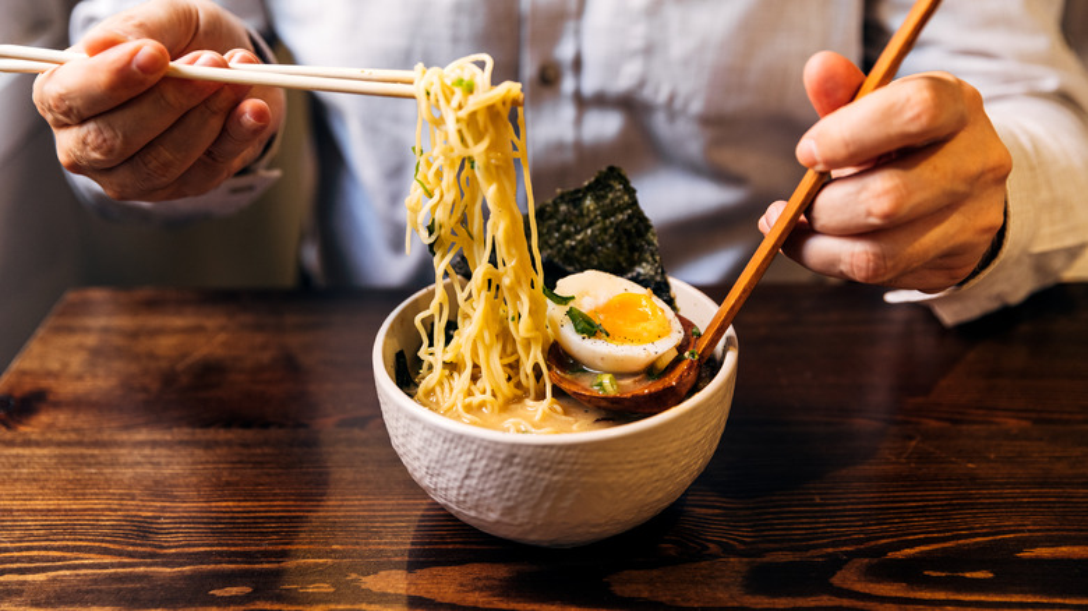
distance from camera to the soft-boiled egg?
Around 43.1 cm.

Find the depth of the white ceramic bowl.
Around 35.6 cm.

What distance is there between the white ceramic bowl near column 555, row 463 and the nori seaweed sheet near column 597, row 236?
Around 14.8 cm.

